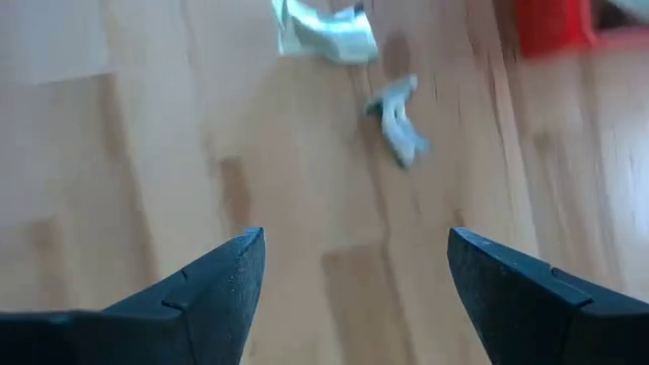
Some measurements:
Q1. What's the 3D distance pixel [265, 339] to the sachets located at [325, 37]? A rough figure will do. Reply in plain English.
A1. Somewhere around 17 cm.

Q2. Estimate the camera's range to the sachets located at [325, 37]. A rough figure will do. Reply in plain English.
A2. 17 cm from the camera.

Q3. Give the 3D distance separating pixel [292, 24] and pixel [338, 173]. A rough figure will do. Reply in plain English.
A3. 8 cm or so.

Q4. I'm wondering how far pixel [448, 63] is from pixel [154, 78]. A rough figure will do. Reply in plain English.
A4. Straight line: 16 cm.

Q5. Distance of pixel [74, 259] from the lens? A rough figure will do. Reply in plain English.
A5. About 17 cm from the camera.

